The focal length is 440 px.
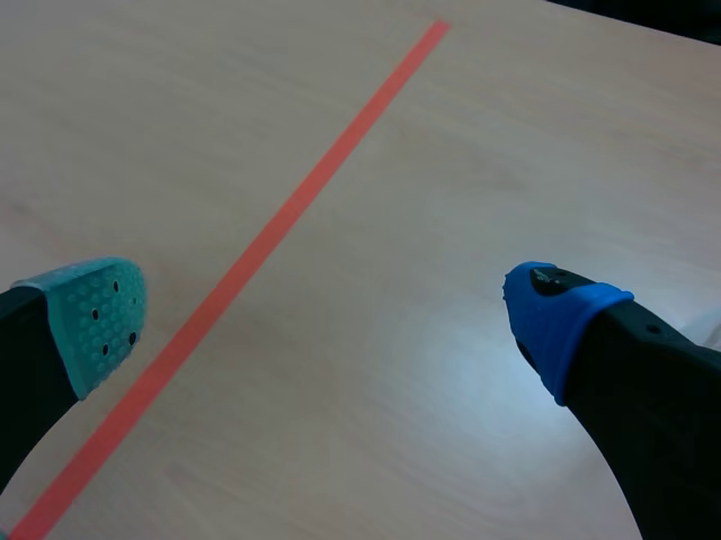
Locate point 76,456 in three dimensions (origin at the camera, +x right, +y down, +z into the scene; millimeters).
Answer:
(-193, 125, 287)

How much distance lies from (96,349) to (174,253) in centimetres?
28.8

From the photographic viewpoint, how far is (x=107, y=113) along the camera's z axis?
0.448 m

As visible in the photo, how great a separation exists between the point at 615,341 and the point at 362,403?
24.3cm

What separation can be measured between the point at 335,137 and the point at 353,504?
313mm

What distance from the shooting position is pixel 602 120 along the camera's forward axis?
1.424 ft

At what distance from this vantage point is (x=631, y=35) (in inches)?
19.69

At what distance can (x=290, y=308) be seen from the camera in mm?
338

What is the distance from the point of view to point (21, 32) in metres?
0.521

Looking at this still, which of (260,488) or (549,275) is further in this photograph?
(260,488)

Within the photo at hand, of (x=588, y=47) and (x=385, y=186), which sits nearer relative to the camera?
(x=385, y=186)

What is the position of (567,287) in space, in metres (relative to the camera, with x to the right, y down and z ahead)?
(0.042, 0.004, 0.093)

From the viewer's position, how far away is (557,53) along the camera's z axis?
48.5cm

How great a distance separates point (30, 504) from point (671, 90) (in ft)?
2.142

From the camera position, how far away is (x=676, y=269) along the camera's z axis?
354 mm

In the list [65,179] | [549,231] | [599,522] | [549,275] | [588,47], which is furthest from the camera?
[588,47]

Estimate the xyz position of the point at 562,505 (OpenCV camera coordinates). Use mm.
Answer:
(123, 151, 275)

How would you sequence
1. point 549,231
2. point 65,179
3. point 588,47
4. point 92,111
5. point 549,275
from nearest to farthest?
point 549,275
point 549,231
point 65,179
point 92,111
point 588,47

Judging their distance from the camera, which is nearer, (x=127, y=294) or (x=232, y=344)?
(x=127, y=294)

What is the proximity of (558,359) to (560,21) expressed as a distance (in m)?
0.553

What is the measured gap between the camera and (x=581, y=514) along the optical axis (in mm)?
273

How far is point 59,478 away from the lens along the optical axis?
0.920 ft

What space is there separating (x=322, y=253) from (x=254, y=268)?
56 millimetres
